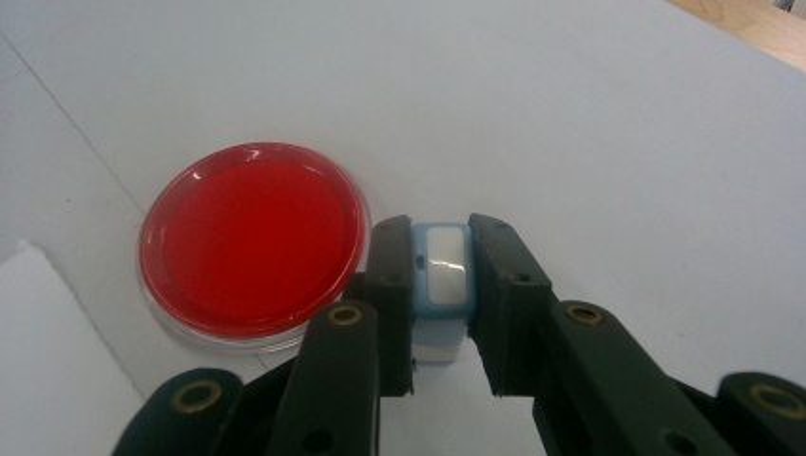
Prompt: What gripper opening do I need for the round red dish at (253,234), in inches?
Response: Approx. 2.9 inches.

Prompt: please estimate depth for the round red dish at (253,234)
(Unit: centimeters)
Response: Approx. 14.4 centimeters.

